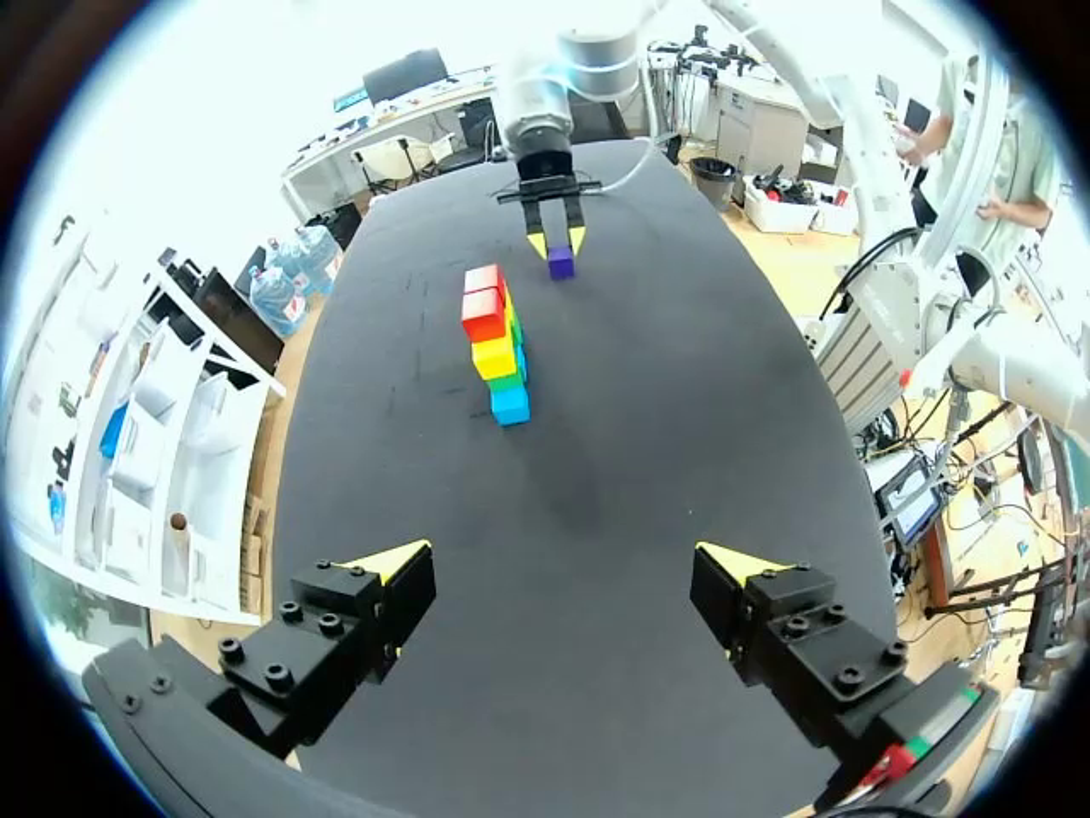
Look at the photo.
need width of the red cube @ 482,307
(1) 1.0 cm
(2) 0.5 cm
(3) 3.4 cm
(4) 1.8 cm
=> (3) 3.4 cm
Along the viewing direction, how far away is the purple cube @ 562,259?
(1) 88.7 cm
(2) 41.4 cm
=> (2) 41.4 cm
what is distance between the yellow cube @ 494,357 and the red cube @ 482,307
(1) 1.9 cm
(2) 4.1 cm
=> (2) 4.1 cm
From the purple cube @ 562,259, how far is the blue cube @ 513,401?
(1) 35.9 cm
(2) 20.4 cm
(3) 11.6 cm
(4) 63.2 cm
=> (2) 20.4 cm
